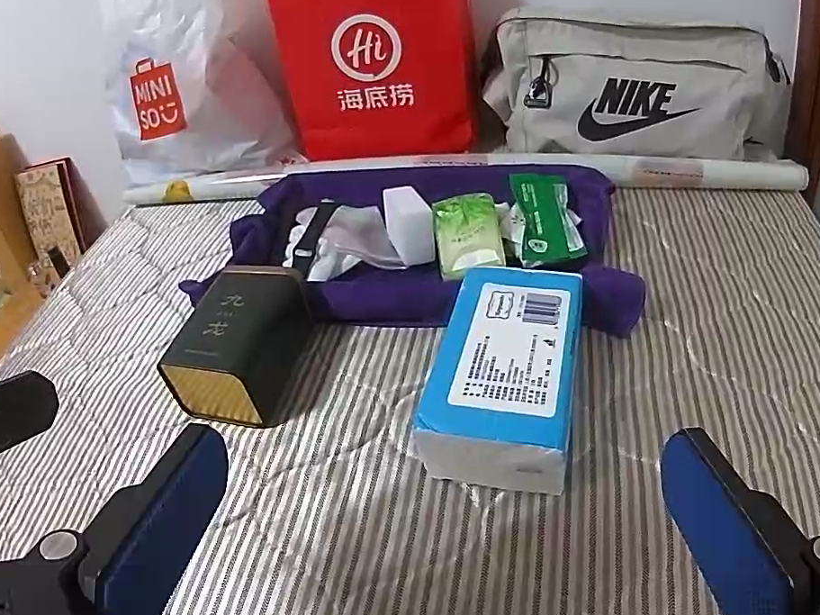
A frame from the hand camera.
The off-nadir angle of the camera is 49 deg.
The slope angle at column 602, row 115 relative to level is 71 deg.
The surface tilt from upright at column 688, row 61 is 39 deg.
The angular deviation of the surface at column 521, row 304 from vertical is 89 deg.
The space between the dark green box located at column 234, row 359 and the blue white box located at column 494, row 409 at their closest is 124 mm.
